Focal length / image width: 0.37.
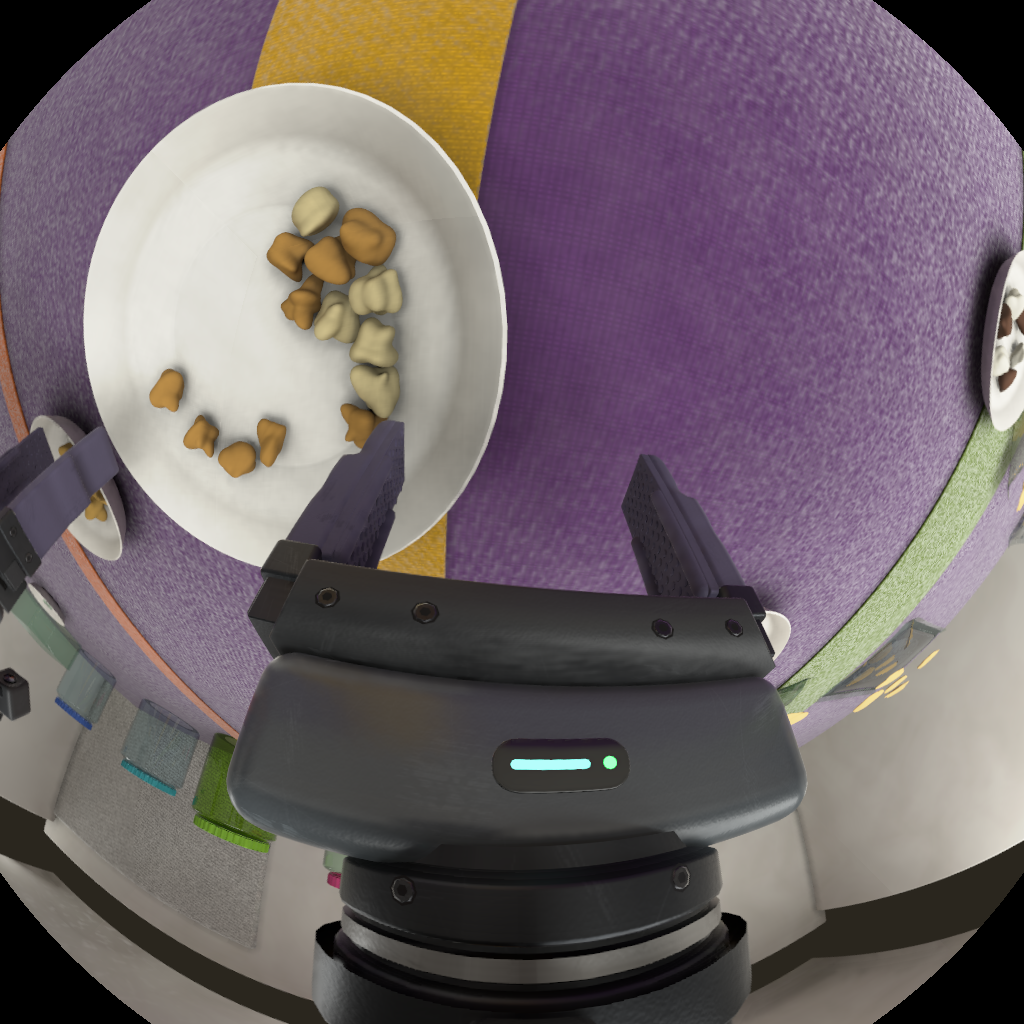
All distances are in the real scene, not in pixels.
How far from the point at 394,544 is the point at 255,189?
0.203 meters

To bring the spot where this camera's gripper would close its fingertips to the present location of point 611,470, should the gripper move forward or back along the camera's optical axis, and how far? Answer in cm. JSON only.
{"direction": "forward", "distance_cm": 6.3}

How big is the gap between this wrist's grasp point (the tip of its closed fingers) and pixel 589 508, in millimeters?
93

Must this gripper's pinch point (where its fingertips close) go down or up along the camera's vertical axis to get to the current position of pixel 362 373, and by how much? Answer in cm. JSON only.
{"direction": "up", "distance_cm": 4.5}

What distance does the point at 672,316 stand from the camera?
6.27 inches

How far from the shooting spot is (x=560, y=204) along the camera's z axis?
129 millimetres

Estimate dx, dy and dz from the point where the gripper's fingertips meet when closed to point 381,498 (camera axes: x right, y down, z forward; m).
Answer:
(-0.047, 0.014, -0.033)

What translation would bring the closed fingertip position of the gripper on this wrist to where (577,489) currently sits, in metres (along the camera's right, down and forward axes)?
(0.036, 0.005, 0.071)

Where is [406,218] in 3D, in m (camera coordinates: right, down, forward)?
(-0.044, -0.123, 0.120)

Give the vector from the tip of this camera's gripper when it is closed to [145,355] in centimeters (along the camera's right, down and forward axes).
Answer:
(-23.2, -7.9, -1.1)

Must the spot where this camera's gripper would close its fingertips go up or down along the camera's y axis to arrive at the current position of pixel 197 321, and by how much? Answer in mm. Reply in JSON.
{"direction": "up", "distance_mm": 90}

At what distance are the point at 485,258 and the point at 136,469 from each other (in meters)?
0.250

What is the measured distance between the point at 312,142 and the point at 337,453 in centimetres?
16.7

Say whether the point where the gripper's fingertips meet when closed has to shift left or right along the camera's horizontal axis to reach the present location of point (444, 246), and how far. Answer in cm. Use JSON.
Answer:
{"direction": "left", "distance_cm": 3.1}

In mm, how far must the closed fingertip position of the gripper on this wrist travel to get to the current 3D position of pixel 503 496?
75

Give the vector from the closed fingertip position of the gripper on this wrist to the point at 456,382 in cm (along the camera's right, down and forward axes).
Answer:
(-2.9, -4.0, 1.0)

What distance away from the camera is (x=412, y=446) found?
188mm

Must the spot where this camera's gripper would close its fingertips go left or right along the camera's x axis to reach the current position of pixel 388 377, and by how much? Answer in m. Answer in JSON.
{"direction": "left", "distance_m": 0.062}

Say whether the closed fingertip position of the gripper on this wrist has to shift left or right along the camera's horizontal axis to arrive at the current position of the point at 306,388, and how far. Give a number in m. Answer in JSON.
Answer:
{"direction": "left", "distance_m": 0.114}

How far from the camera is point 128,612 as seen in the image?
0.354 meters
